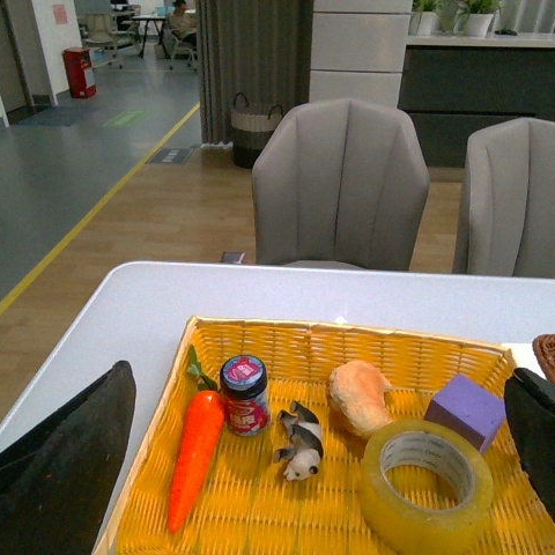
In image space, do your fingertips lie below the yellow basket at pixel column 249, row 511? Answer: no
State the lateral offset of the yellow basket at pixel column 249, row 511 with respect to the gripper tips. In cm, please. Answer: left 3.0 centimetres
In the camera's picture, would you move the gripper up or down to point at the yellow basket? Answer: down
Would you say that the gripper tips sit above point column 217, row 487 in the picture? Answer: yes
